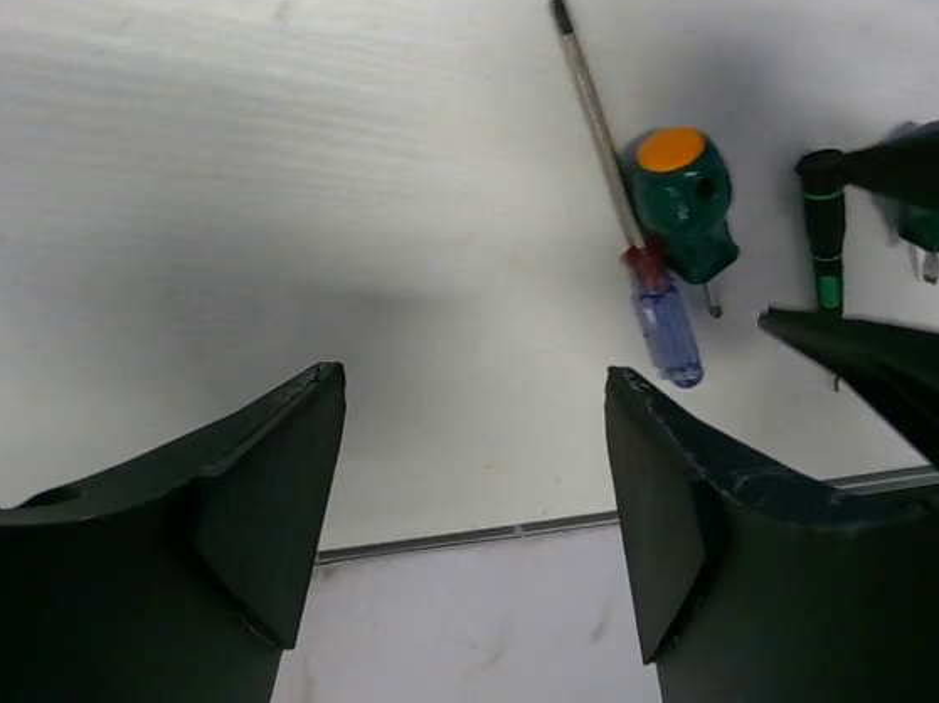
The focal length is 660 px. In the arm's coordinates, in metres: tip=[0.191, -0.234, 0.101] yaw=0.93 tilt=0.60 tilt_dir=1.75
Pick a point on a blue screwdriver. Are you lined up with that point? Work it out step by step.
Blue screwdriver: pixel (663, 317)
Going straight down, the gripper lands at: (371, 249)
Error right in the image ≈ 0.112 m
Error up in the image ≈ -0.042 m
Image right, in the arm's axes = (cos(yaw), sin(yaw)) = (cos(0.93), sin(0.93)) = (0.598, 0.802)
Image up, in the arm's axes = (-sin(yaw), cos(yaw)) = (-0.802, 0.598)
Move = error right × image right + error up × image up = 0.112 × (0.598, 0.802) + (-0.042) × (-0.802, 0.598) = (0.101, 0.065) m
New position = tip + move = (0.191, -0.234) + (0.101, 0.065) = (0.292, -0.169) m
Length of the move = √(0.101² + 0.065²) = 0.120 m
Lined up (within 0.02 m)? 0.120 ≥ 0.02, so no
